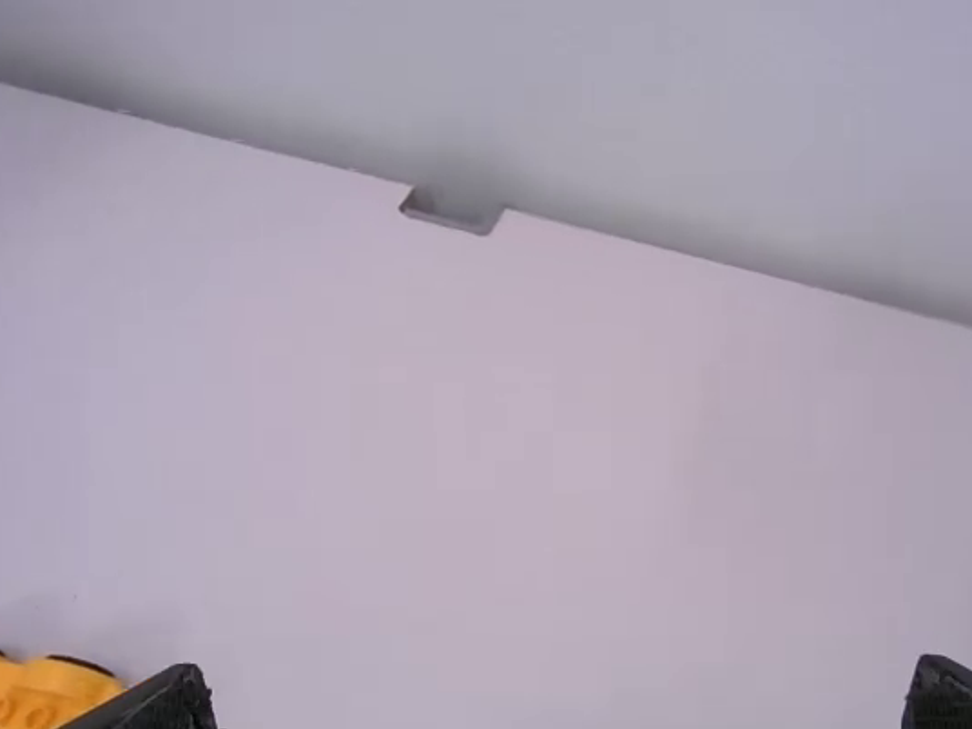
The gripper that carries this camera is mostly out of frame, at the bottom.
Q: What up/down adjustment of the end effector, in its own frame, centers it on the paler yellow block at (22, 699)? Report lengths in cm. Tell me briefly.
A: Shift 12.7 cm down.
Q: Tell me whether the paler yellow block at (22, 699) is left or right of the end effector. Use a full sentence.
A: The side of the gripper that the paler yellow block at (22, 699) is on is the left.
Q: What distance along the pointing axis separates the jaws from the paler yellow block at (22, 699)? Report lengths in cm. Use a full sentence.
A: Depth-wise, along the approach, the paler yellow block at (22, 699) lies in front of the fingers by 12.1 cm.
